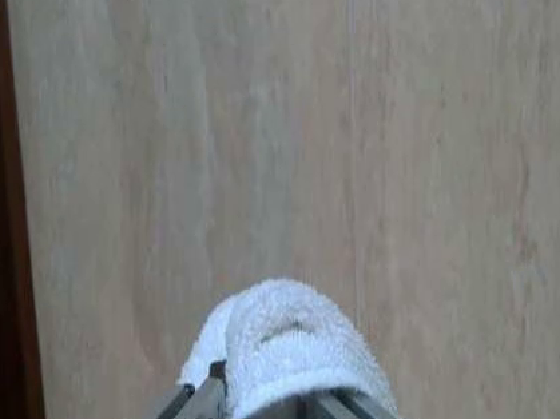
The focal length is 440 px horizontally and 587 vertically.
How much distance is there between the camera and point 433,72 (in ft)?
0.937

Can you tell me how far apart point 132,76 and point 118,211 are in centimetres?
7.1

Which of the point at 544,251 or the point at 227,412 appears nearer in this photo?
the point at 227,412

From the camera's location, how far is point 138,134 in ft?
0.954

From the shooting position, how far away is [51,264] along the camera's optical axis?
0.974 ft

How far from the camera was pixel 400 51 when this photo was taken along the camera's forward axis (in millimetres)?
286

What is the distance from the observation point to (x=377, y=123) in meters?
0.287

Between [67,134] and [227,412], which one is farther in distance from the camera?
[67,134]

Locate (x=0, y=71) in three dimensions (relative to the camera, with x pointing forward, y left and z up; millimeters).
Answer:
(286, 197, 74)

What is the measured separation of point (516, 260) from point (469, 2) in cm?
12.5

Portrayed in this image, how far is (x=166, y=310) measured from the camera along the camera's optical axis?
0.295 m

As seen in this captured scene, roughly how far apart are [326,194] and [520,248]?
0.403ft

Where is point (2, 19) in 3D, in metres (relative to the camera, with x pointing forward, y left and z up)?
(0.287, 0.195, 0.101)

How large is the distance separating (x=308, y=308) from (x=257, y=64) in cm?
15.0

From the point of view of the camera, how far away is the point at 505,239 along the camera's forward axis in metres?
0.288

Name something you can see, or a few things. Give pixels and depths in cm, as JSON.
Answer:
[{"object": "towel", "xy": [282, 360], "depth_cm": 15.9}, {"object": "beige tiled wall", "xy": [401, 146], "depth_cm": 28.7}]

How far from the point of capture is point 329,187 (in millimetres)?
289
